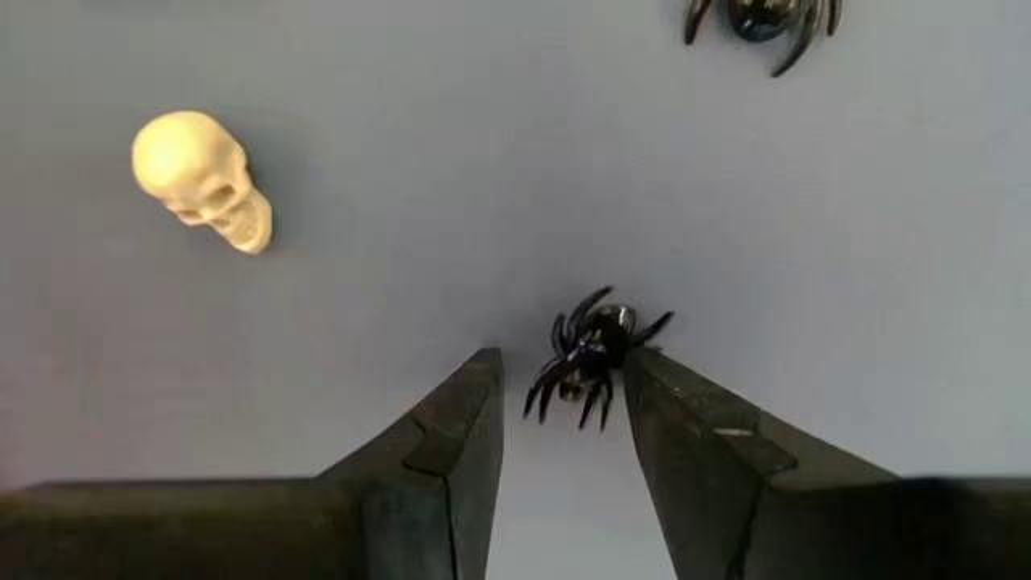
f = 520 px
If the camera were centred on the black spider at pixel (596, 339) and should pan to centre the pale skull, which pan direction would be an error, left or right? right
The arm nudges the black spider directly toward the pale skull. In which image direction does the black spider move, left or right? left
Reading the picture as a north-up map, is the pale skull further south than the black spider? no
